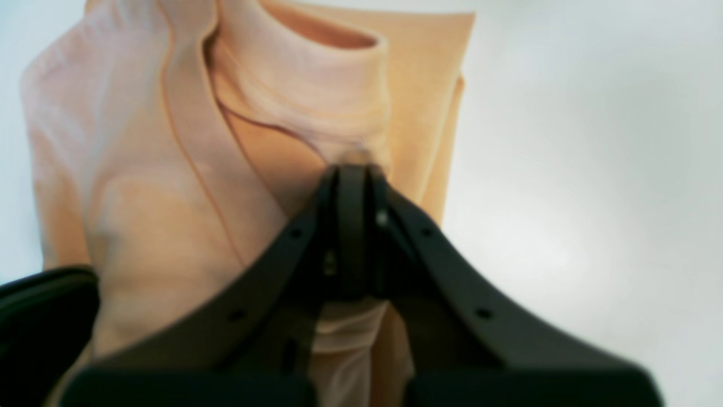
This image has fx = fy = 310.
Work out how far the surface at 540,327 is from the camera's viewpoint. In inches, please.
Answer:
2.2 inches
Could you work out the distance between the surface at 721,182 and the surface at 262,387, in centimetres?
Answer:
20.1 centimetres
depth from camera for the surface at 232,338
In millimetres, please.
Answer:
53 millimetres
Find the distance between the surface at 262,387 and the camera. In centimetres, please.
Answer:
3.9 centimetres
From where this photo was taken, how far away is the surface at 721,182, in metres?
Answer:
0.136 metres
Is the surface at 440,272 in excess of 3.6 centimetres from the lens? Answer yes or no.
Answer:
yes
